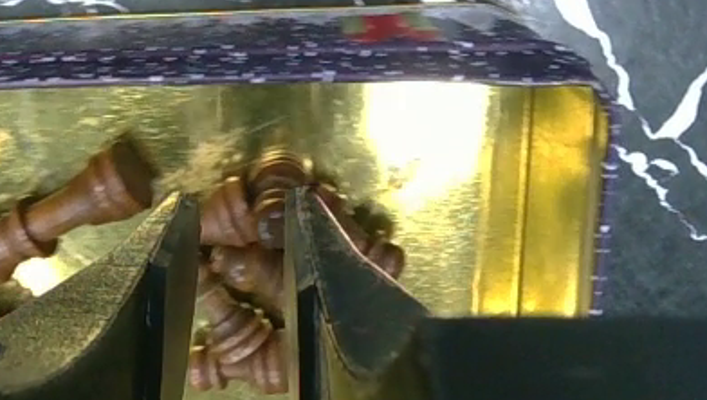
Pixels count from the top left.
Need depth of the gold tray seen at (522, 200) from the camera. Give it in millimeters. 201
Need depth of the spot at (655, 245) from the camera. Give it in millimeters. 214
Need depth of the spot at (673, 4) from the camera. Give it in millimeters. 187
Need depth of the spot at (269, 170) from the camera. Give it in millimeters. 189
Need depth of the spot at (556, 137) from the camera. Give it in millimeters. 172
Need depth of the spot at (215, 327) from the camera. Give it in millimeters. 198
